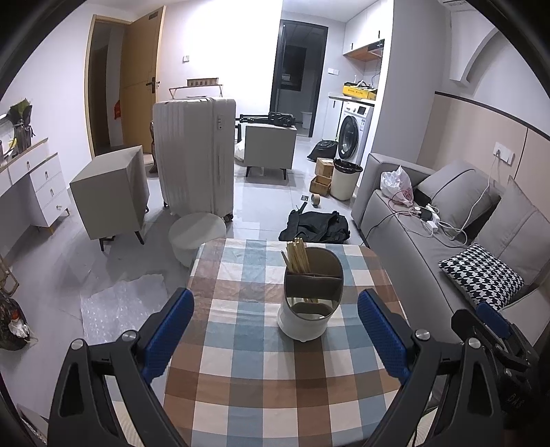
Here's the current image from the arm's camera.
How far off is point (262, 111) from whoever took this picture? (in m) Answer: 2.50
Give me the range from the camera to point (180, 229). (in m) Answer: 0.92
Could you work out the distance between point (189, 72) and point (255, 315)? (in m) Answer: 2.97
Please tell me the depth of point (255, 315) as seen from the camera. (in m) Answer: 0.46
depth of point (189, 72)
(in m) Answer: 1.99
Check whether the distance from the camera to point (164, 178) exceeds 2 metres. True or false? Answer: False
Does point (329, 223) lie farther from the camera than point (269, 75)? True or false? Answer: False
